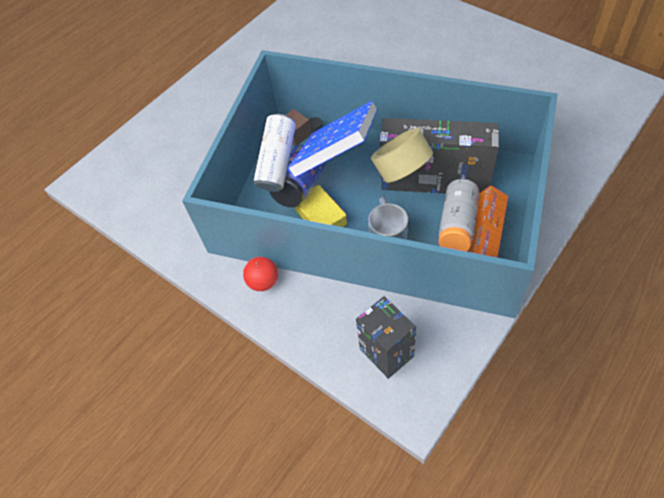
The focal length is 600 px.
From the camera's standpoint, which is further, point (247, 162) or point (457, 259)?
point (247, 162)

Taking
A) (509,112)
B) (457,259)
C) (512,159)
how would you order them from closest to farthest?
1. (457,259)
2. (509,112)
3. (512,159)

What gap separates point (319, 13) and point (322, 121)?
39.0 centimetres

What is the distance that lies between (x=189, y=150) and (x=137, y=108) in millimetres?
1285

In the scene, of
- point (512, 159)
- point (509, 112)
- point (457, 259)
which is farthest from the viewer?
point (512, 159)

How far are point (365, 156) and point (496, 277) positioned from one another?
17.86 inches

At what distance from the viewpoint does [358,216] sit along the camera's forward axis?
1.208 meters

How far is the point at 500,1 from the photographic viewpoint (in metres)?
2.667

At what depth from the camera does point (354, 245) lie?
1.011 meters

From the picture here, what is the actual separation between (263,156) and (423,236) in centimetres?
34.3

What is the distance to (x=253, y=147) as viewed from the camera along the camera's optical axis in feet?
4.213

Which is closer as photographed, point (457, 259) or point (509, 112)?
point (457, 259)

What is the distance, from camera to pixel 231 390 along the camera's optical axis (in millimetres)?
1803

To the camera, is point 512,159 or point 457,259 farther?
point 512,159

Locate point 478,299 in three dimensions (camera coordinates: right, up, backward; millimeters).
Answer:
(258, -89, -1042)

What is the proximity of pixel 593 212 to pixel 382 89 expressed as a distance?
114.2 cm

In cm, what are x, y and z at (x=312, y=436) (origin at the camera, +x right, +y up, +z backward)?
(-5.4, -53.1, -170.7)

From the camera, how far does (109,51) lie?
269.8 centimetres

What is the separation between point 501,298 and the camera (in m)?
1.017

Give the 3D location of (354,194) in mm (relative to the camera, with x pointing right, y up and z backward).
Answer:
(46, 113, -1240)

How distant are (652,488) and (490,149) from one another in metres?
1.086

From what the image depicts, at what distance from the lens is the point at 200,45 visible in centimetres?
266.9

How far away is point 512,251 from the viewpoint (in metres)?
1.132
